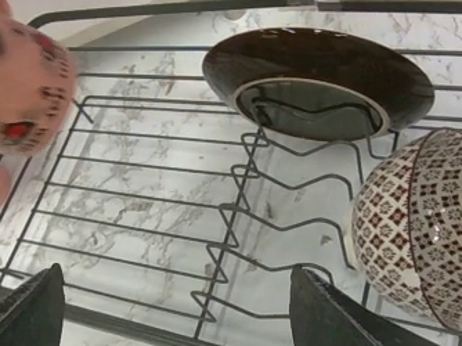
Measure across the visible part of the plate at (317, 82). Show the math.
True span ~ 15.3 cm
Opposite edges: (204, 72), (435, 98)
Apparent span = sqrt((435 - 204)**2 + (98 - 72)**2) = 232 px
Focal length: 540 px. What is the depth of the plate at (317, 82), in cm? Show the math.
Distance = focal length * true span / apparent span = 540 * 15.3 / 232 = 35.6 cm
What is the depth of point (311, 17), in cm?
52.7
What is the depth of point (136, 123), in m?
0.54
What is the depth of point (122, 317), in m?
0.44
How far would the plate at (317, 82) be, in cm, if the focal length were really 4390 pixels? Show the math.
Distance = focal length * true span / apparent span = 4390 * 15.3 / 232 = 289.5 cm
